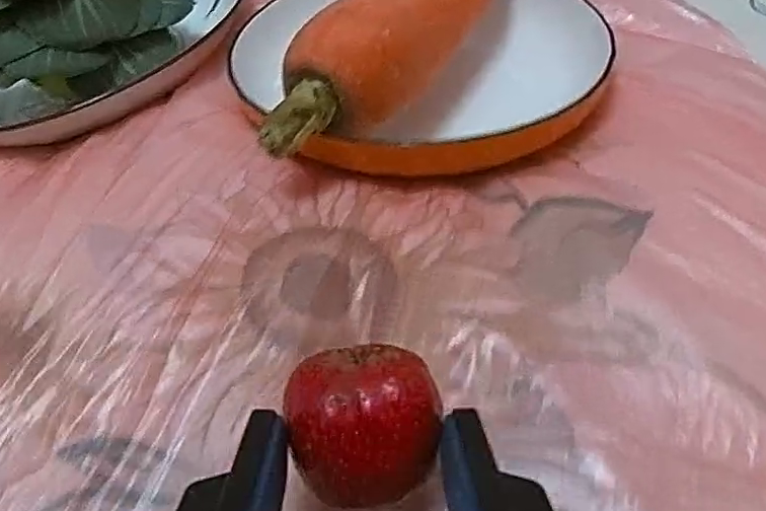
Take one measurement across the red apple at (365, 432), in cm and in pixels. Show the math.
Real size: about 3.3 cm
Edges: (353, 347), (376, 506)
Apparent size = sqrt((376 - 353)^2 + (506 - 347)^2) = 161 px
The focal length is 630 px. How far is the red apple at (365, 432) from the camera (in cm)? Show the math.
Depth = focal length * real size / apparent size = 630 * 3.3 / 161 = 12.9 cm
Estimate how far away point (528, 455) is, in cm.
14.9
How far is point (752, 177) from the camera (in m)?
0.20
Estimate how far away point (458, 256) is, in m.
0.20
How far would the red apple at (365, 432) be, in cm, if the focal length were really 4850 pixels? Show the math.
Depth = focal length * real size / apparent size = 4850 * 3.3 / 161 = 99.4 cm
